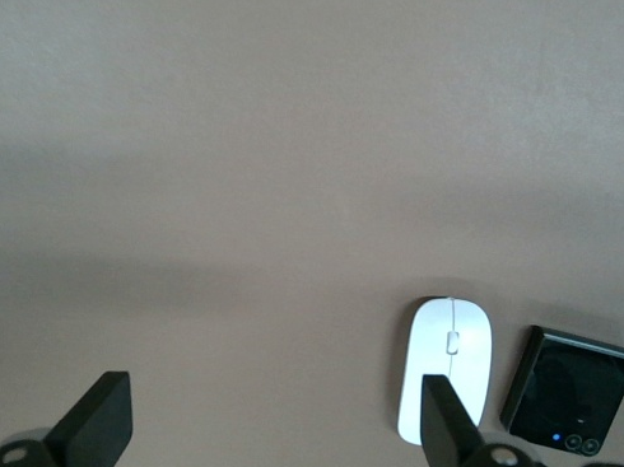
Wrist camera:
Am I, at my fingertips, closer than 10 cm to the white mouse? No
